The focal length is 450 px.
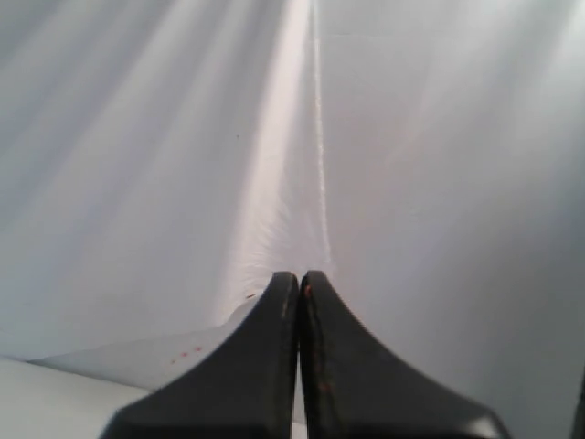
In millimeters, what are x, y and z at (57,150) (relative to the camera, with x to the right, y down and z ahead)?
(-383, -84, 743)

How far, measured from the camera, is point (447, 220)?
716mm

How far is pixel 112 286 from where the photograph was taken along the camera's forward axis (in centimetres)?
77.5

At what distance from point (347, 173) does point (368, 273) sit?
0.168 meters

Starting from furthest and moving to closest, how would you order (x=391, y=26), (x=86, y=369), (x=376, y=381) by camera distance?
1. (x=86, y=369)
2. (x=391, y=26)
3. (x=376, y=381)

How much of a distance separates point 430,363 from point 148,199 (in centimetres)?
53.9

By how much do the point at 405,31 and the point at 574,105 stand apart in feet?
0.891

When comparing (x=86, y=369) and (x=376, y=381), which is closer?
(x=376, y=381)

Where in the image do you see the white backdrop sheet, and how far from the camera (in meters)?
[411, 165], 0.710 meters

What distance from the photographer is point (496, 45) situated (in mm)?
669

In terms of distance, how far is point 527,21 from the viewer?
65.9 cm

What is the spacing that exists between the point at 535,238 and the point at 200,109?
55.7 cm

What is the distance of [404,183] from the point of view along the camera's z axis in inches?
28.17

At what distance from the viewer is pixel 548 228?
0.697 meters

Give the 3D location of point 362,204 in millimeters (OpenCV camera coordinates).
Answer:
(114, 4, 727)

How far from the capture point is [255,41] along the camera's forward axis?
681 millimetres

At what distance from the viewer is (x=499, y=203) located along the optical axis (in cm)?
70.3
